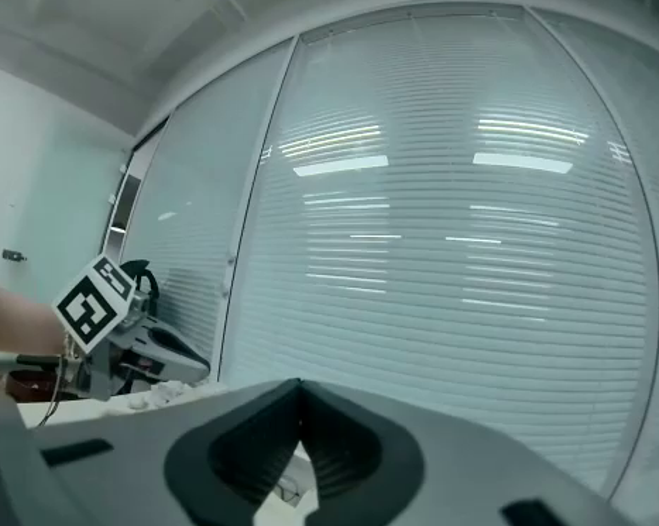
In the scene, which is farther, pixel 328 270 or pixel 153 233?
pixel 153 233

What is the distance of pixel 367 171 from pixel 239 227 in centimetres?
41.2

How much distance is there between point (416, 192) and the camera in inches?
18.15

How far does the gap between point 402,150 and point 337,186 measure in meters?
0.19

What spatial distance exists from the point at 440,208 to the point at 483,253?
0.423 feet

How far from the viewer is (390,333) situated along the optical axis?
414 millimetres

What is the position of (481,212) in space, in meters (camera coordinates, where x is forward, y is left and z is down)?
(0.398, -0.320, -0.110)

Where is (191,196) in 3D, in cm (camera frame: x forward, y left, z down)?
(80.3, 59.2, -29.6)

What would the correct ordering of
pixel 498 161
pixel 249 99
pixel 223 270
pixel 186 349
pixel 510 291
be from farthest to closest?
pixel 249 99 → pixel 223 270 → pixel 498 161 → pixel 510 291 → pixel 186 349

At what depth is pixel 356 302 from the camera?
45.6 centimetres

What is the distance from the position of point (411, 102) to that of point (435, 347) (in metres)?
0.63

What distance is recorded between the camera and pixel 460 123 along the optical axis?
45.2cm

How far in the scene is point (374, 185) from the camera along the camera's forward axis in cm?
50.4

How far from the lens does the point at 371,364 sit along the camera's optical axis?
411mm

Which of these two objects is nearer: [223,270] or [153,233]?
[223,270]

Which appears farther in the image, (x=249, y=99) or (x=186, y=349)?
(x=249, y=99)

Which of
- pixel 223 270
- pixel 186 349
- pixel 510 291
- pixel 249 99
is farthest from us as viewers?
pixel 249 99

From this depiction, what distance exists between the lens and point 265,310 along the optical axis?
1.759 ft

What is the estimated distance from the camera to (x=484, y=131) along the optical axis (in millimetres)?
425

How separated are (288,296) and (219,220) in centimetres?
40.4

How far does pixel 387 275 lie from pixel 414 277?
0.182ft

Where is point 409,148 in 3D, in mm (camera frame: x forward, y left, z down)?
(490, -201, -286)

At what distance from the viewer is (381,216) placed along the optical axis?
0.48m
